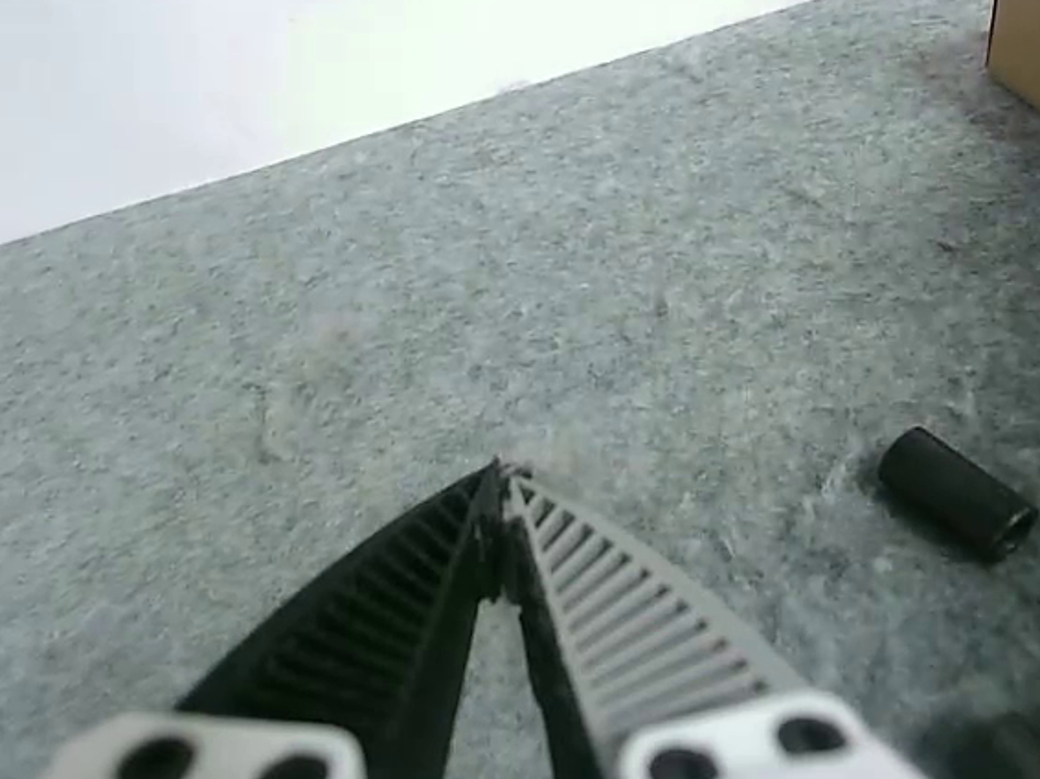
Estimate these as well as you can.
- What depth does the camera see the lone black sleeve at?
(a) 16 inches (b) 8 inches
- b
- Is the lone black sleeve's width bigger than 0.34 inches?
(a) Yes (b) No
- a
